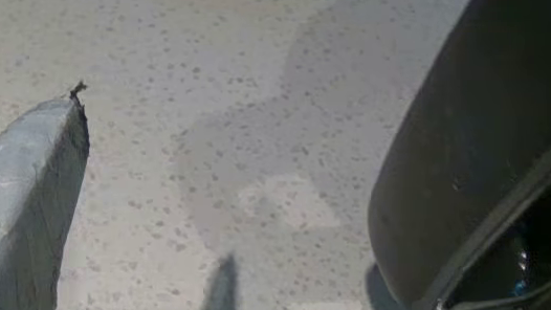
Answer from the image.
Comparing point x=282, y=274 with point x=45, y=305, the nearer to the camera is point x=45, y=305.
Straight-line distance, point x=282, y=274 to point x=348, y=309: 3cm.
Between point x=6, y=286 and point x=283, y=138, the greater distance from the camera belongs to point x=283, y=138.
From where the picture was taken, point x=348, y=309 is about 30cm away.
Point x=164, y=253 has a depth from the camera of 31cm.
Relative to the camera, point x=238, y=61 sits at a depth of 37cm.
